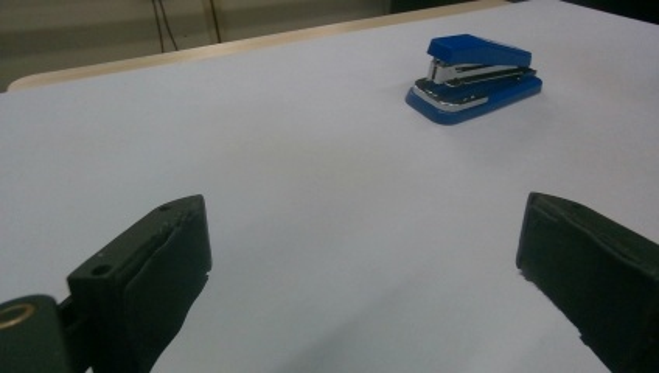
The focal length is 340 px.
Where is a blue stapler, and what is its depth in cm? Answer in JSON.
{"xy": [481, 76], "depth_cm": 29.0}
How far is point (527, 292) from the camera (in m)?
0.166
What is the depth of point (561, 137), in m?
0.268
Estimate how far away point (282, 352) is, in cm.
14.4
